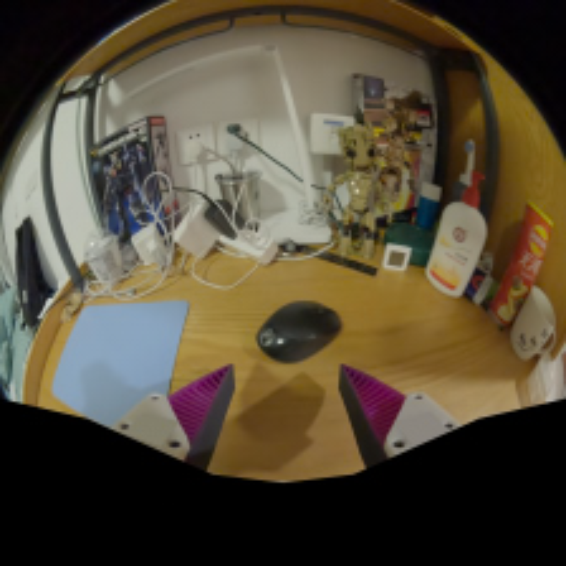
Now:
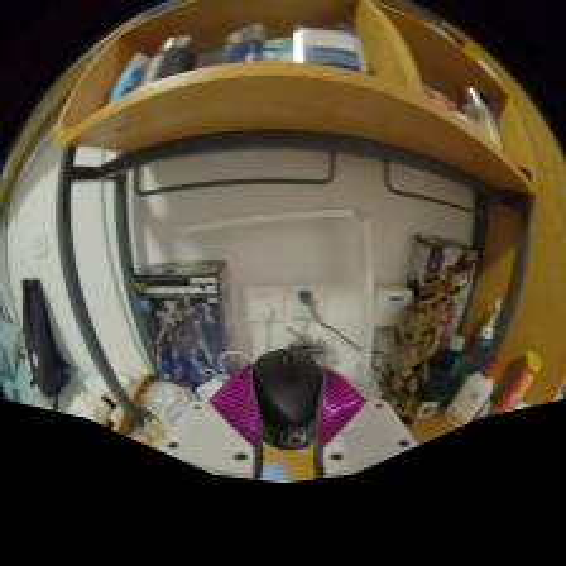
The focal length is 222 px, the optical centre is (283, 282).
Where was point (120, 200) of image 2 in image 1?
[88, 104]
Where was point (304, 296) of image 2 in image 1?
[233, 130]
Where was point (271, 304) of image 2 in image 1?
[203, 142]
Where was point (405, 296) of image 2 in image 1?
[345, 122]
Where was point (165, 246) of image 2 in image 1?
[119, 122]
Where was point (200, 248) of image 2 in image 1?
[144, 113]
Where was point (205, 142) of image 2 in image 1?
out of view
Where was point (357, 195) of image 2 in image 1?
[281, 48]
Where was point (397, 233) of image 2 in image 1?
[331, 73]
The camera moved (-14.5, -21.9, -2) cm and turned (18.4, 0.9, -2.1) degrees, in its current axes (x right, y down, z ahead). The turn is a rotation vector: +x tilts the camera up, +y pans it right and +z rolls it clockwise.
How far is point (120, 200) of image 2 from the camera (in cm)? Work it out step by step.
Match in image 1: (88, 104)
Lens distortion: too large to triangulate
Depth by eye ≈ 33.3 cm
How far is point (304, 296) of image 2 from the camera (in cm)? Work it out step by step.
Match in image 1: (233, 130)
Lens distortion: too large to triangulate
Depth by eye ≈ 46.3 cm
